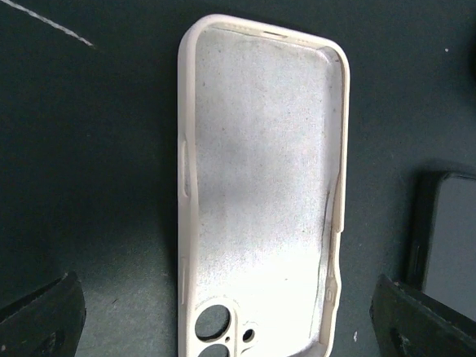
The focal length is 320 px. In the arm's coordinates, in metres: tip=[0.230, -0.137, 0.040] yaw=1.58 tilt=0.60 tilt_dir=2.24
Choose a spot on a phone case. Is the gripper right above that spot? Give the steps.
Phone case: at (263, 89)
Where the gripper would land: (191, 267)
Gap right in the picture: about 0.032 m
Gap up in the picture: about 0.070 m
Picture right, in the arm's axes = (cos(yaw), sin(yaw)) = (cos(1.58), sin(1.58)) = (-0.009, 1.000)
Picture up, in the arm's axes = (-sin(yaw), cos(yaw)) = (-1.000, -0.009)
Move = gap right * picture right + gap up * picture up = 0.032 * (-0.009, 1.000) + 0.070 * (-1.000, -0.009) = (-0.070, 0.031) m
Goal = tip + move = (0.230, -0.137) + (-0.070, 0.031) = (0.160, -0.106) m
Distance to move = sqrt((-0.070)^2 + 0.031^2) = 0.077 m
Lined up (within 0.02 m)? 0.077 >= 0.02, so no
